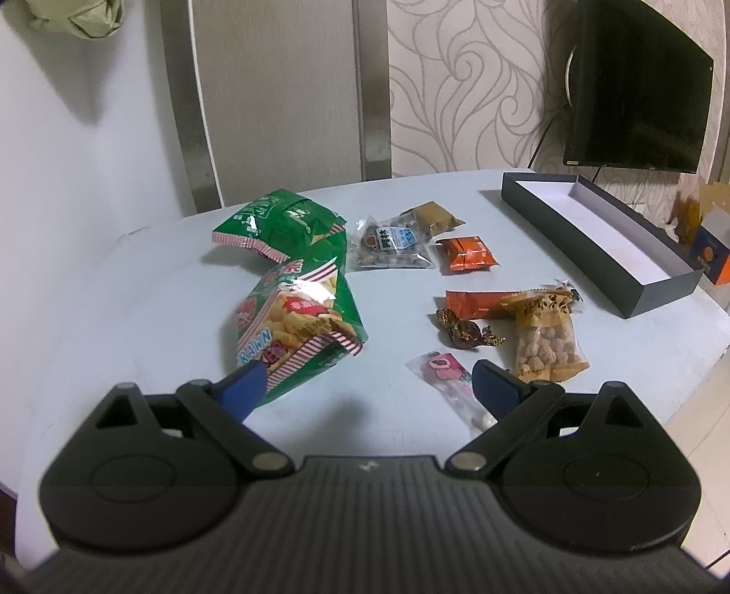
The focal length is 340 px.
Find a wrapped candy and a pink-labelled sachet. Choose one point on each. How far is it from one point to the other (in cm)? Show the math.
Wrapped candy: pixel (466, 331), depth: about 26.7 cm
Pink-labelled sachet: pixel (450, 384), depth: about 24.0 cm
Offset in the image plane: about 4.0 cm
Depth offset = 26.7 - 24.0 = 2.7 cm
Distance = sqrt(offset in the image plane^2 + depth offset^2) = sqrt(4.0^2 + 2.7^2) = 4.8 cm
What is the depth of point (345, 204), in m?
0.498
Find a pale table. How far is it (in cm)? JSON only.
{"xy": [137, 283], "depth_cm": 36.1}
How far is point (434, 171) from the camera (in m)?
0.737
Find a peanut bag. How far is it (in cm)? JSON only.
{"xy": [545, 338], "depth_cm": 24.0}
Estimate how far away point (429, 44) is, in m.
0.559
